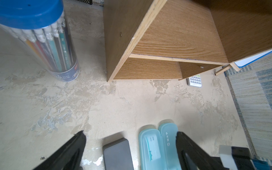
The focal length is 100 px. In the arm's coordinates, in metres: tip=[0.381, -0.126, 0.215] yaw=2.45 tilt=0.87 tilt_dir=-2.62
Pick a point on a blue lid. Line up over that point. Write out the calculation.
Blue lid: at (33, 13)
Spot straight below the gripper: (105, 123)
Error right in the image ≈ -0.100 m
Error up in the image ≈ 0.100 m
Image right, in the arm's axes = (cos(yaw), sin(yaw)) = (cos(2.45), sin(2.45)) = (-0.770, 0.638)
Image up, in the arm's axes = (-sin(yaw), cos(yaw)) = (-0.638, -0.770)
Move = error right · image right + error up · image up = -0.100 · (-0.770, 0.638) + 0.100 · (-0.638, -0.770) = (0.013, -0.141) m
Target = tip + move = (0.381, -0.126) + (0.013, -0.141) = (0.394, -0.267) m
Distance to move = √(0.013² + (-0.141)²) = 0.142 m
Lined up before moving (within 0.02 m)? 0.142 ≥ 0.02, so no
